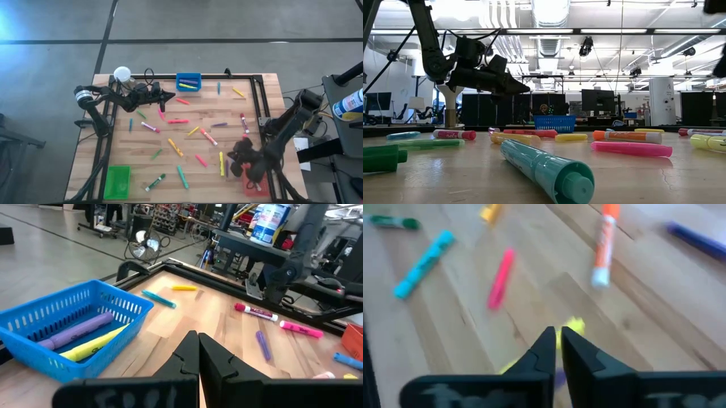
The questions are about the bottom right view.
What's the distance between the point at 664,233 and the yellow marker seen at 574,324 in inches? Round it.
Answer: 6 inches
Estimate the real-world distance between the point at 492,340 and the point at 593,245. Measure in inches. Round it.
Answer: 7 inches
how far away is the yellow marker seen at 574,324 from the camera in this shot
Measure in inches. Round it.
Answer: 8 inches
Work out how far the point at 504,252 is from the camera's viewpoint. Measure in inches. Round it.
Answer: 10 inches
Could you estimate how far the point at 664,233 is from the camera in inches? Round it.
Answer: 9 inches
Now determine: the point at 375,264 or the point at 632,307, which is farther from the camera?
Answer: the point at 375,264
